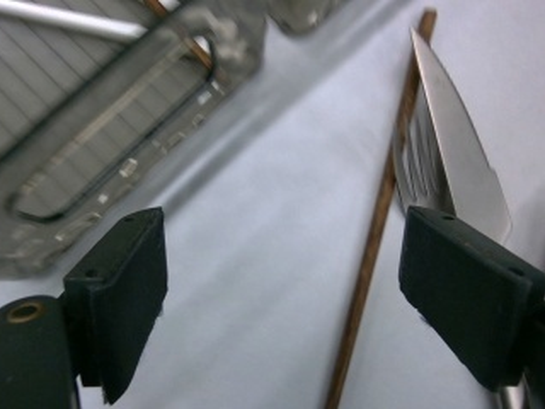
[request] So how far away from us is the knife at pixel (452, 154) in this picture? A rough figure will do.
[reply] About 0.16 metres
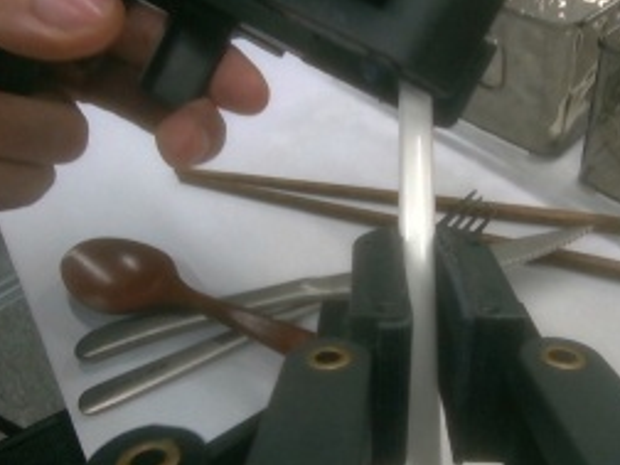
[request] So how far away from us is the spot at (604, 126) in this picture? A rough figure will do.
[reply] About 0.23 metres
